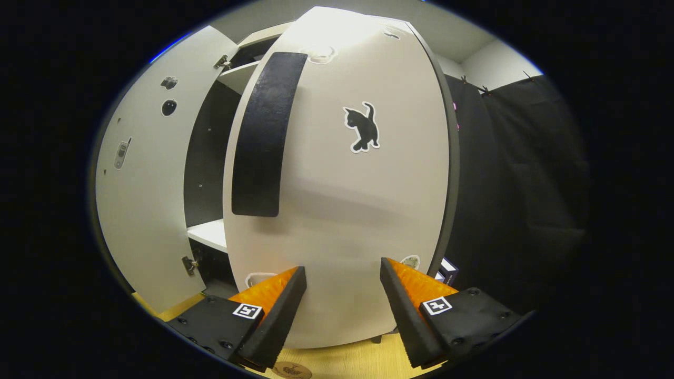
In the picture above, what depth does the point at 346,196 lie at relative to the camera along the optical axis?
15.4 centimetres

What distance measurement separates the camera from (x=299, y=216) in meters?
0.146

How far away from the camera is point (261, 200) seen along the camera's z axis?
0.362 ft

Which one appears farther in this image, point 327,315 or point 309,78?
point 327,315

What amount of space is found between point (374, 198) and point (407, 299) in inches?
4.25

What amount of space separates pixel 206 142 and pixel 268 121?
12.63 inches

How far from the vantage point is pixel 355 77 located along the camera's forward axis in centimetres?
14.1

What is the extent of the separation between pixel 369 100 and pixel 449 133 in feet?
0.404

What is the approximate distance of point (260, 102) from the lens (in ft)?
0.321

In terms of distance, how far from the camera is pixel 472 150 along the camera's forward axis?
0.551 m

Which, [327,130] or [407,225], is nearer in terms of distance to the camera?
[327,130]

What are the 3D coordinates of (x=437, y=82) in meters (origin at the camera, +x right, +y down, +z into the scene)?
(0.153, -0.194, 0.167)

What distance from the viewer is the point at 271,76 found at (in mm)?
95

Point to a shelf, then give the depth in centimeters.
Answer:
(207, 235), 24.9 centimeters

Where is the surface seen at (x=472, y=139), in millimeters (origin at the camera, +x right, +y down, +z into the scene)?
(619, -287, 549)

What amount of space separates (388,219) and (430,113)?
16.1 cm

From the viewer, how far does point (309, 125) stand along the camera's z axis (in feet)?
0.457

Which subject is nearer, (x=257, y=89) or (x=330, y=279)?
(x=257, y=89)
